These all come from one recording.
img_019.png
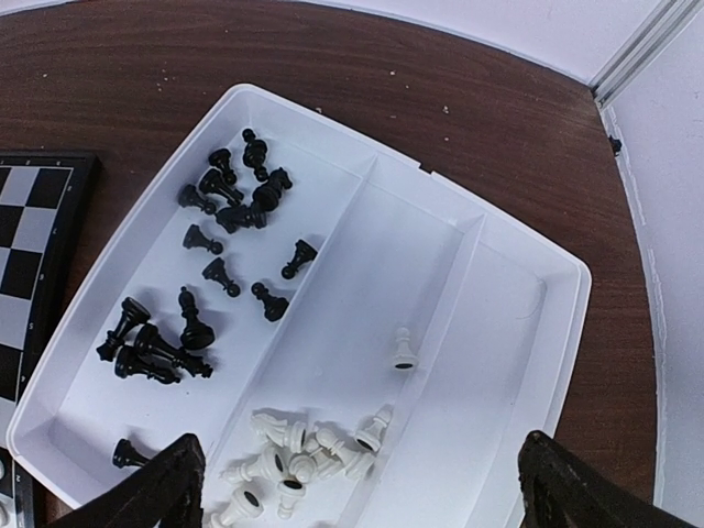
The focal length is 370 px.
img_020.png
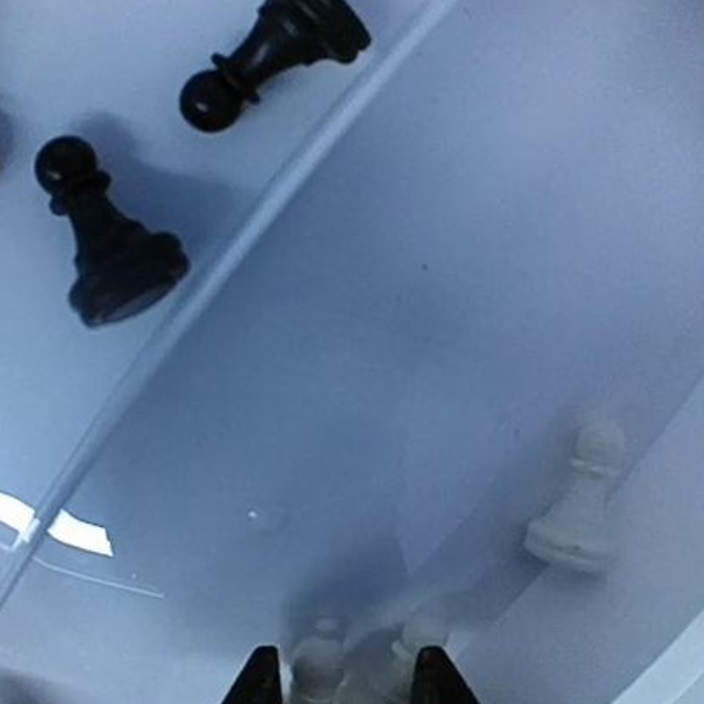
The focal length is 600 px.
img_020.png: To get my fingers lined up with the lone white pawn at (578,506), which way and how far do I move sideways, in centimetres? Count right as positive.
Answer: 3.8
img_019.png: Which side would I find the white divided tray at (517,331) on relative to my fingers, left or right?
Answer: right
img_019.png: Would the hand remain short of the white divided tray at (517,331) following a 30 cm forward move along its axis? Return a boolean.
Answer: False
